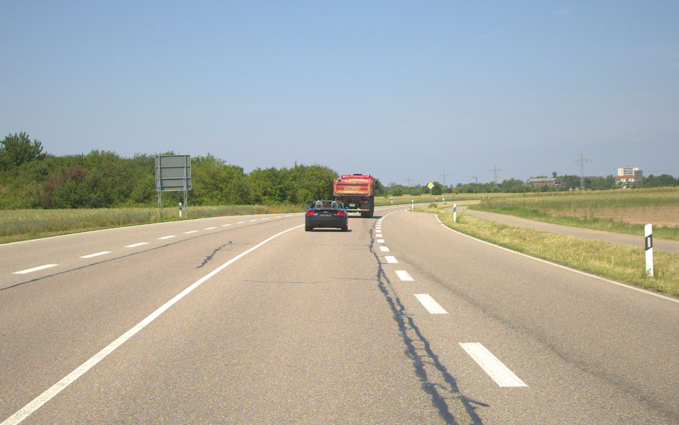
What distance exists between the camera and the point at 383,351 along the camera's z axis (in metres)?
12.1

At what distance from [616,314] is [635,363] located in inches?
188

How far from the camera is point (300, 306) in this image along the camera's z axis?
16.6 metres

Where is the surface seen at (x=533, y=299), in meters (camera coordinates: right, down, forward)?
(2.87, 1.28, 18.15)

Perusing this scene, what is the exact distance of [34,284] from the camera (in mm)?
19937

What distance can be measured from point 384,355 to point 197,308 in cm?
506

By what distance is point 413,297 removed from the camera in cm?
1832

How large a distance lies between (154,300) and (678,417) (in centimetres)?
1013

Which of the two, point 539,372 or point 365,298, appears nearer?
point 539,372

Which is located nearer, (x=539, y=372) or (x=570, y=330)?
(x=539, y=372)

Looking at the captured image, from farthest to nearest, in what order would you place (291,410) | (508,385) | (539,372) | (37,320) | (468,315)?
(468,315), (37,320), (539,372), (508,385), (291,410)

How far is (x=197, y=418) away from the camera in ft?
27.5

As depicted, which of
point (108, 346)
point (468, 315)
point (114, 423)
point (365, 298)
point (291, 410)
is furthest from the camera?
point (365, 298)

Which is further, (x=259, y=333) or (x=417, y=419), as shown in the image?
(x=259, y=333)

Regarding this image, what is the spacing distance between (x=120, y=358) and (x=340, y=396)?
9.55ft

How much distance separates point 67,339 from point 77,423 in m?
4.72

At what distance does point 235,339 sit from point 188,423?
477cm

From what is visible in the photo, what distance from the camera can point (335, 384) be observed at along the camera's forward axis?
9.80 metres

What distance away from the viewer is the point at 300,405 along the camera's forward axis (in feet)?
29.1

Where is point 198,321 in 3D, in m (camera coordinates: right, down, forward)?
(-1.69, 1.29, 14.63)

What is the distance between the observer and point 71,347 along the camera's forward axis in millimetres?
12099

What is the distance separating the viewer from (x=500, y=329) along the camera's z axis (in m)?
14.2

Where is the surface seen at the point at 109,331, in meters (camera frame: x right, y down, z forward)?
(-2.52, 1.30, 13.43)
